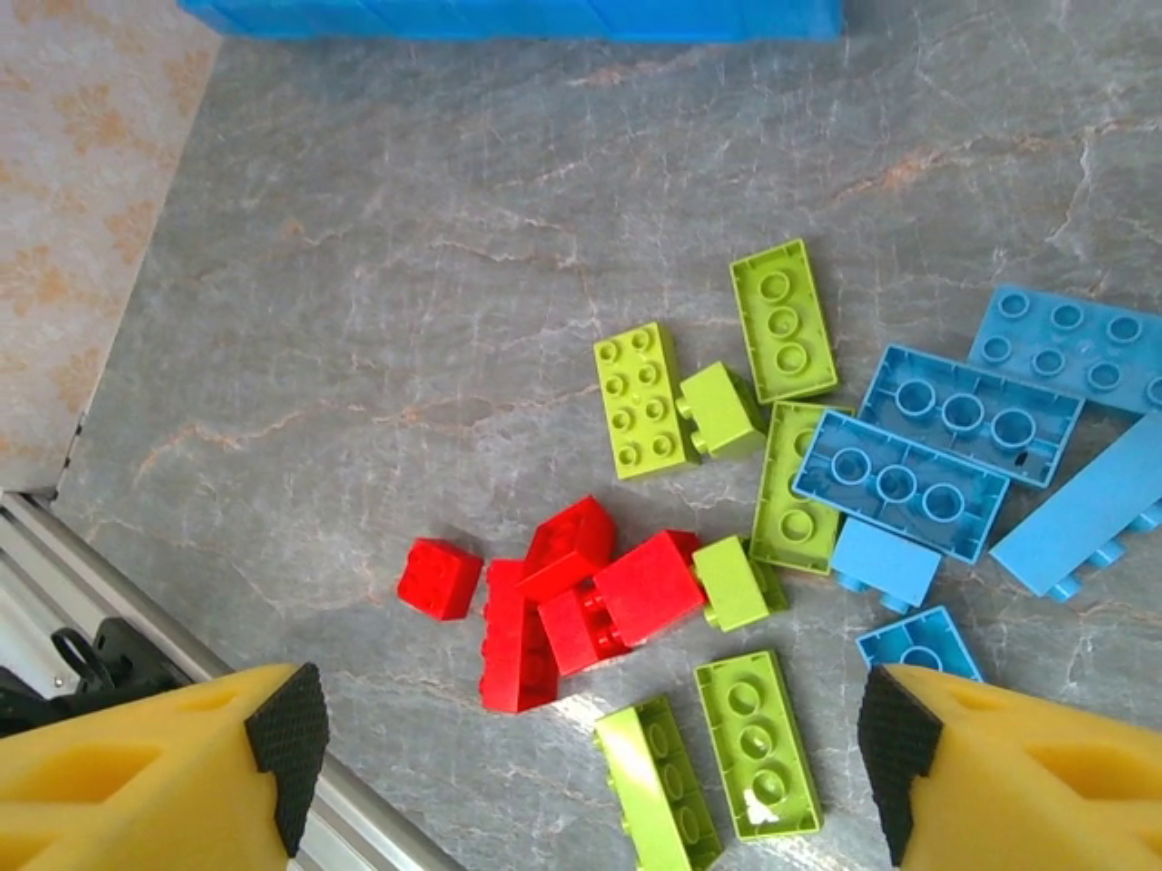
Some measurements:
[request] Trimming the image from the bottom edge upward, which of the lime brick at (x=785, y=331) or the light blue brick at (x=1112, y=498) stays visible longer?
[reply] the lime brick
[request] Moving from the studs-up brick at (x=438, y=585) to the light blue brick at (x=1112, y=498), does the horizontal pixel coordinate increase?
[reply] yes
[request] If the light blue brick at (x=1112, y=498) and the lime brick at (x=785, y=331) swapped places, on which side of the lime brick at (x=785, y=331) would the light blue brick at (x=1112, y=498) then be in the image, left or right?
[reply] left
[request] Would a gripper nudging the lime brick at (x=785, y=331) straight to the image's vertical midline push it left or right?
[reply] left
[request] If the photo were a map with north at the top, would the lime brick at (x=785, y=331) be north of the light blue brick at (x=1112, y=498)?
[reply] yes
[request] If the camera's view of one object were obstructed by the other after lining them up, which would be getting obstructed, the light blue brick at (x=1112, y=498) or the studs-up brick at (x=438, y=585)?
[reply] the studs-up brick
